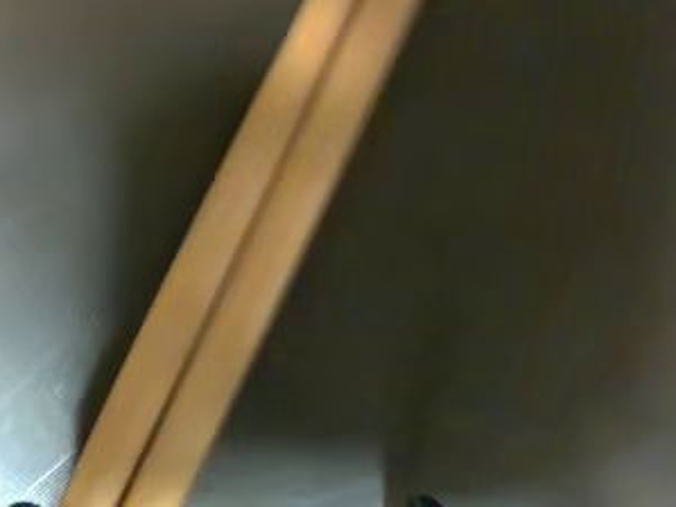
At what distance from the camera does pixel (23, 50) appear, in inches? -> I'd estimate 3.7 inches.
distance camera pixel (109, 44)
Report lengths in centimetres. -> Around 9.5 centimetres.
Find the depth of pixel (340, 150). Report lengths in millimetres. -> 96 millimetres, roughly.
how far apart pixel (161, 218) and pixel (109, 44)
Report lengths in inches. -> Straight line: 0.9 inches.
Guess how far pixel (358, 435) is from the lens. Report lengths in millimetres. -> About 105 millimetres.
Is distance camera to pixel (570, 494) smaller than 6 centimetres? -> No.
